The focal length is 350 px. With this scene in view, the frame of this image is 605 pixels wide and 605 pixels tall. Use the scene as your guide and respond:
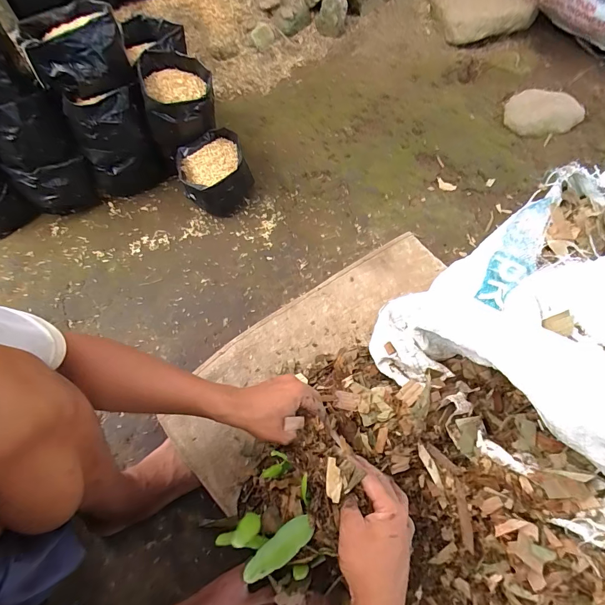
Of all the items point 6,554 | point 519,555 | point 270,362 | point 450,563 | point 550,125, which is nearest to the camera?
point 6,554

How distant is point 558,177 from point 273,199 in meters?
0.568

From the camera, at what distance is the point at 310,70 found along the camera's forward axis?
1.060 m

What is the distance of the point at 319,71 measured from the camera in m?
1.054

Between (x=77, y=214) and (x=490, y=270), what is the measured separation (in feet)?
2.854

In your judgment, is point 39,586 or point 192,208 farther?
point 192,208

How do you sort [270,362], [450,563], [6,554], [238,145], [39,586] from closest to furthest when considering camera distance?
1. [6,554]
2. [39,586]
3. [450,563]
4. [270,362]
5. [238,145]

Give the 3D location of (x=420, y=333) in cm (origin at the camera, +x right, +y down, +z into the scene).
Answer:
(18.7, 4.9, 55.8)

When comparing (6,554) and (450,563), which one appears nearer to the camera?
(6,554)

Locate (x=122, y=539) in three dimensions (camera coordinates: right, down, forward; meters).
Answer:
(-0.263, 0.346, 0.515)

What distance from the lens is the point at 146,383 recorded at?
1.349ft

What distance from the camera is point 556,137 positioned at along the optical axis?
92.2 centimetres

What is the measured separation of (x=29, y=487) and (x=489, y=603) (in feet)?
1.778

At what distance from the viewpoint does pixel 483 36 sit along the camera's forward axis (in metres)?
1.064

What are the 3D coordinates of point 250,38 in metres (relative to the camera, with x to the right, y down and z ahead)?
(-0.159, -0.801, 1.072)

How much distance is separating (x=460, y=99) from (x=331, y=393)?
2.943 ft

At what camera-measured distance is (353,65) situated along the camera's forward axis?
104.6 cm

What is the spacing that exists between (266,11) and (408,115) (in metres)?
0.547

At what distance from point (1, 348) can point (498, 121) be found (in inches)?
43.84

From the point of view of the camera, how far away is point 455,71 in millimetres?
1029

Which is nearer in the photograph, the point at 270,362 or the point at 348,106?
the point at 270,362

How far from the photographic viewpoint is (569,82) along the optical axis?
1033 millimetres

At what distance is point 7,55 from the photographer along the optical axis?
2.224 ft
